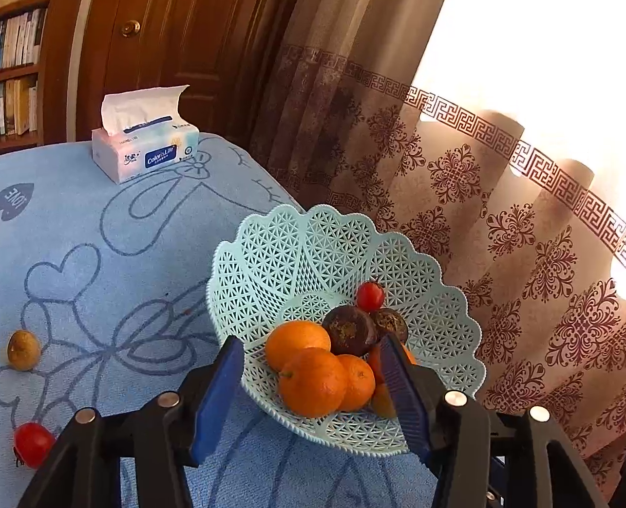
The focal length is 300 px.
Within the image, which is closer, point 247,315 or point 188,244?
point 247,315

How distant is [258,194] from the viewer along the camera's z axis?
0.357m

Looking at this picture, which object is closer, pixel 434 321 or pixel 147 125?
pixel 434 321

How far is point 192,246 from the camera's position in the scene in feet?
0.845

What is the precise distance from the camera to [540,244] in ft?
1.424

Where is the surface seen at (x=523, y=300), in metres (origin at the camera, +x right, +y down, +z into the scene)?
(0.363, 0.078, 0.418)

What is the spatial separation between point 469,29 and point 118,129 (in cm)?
69.6

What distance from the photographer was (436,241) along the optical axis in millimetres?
677

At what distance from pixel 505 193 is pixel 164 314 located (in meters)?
0.487

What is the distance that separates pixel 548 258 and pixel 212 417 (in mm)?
523

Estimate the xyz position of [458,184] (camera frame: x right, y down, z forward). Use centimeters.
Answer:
(32.4, -15.6, 59.9)

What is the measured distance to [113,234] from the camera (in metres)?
0.233

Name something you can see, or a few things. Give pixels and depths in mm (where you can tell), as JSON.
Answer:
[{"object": "curtain", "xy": [534, 244], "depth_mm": 445}, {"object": "tissue pack", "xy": [144, 147], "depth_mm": 297}, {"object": "small brown fruit", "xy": [24, 350]}, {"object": "orange", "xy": [313, 383], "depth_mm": 147}, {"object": "brown door", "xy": [179, 26], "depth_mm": 797}, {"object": "red tomato", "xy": [33, 444]}]

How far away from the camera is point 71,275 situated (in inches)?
7.28

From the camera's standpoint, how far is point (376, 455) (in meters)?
0.116

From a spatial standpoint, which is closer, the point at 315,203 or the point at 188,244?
the point at 188,244

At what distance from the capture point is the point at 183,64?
91.4 cm

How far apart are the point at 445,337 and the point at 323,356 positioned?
0.440ft
